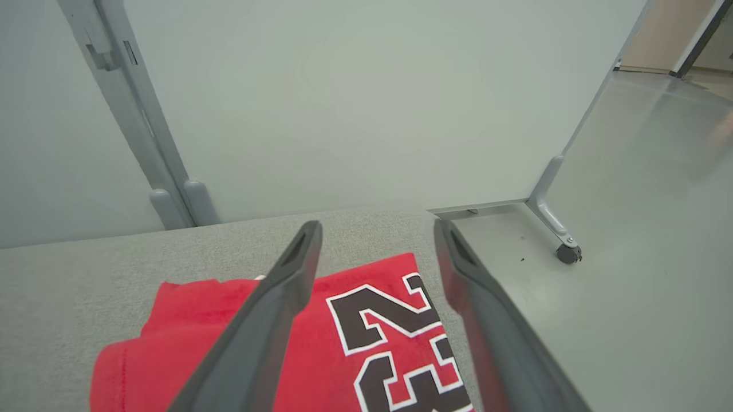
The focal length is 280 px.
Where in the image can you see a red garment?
(320, 366)

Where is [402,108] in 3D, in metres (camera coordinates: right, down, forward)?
(0.071, -0.190, 0.563)

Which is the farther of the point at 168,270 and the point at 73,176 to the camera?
the point at 73,176

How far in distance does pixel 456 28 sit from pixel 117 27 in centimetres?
52.6

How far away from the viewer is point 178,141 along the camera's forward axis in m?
0.51

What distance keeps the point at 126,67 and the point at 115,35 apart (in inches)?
1.76

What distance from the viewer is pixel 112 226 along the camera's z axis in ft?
1.84

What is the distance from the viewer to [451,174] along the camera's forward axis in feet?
2.32

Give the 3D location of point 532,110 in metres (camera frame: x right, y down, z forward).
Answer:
(0.375, -0.211, 0.633)

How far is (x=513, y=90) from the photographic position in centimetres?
59.0

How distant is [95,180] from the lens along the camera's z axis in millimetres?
502

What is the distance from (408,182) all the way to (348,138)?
0.20 m

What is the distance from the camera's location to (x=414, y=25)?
0.47 meters

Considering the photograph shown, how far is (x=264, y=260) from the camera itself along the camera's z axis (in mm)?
288

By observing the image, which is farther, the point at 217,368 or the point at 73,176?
the point at 73,176

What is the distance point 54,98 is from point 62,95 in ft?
0.04

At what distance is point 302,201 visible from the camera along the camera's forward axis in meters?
0.66

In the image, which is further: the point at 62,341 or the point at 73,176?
the point at 73,176
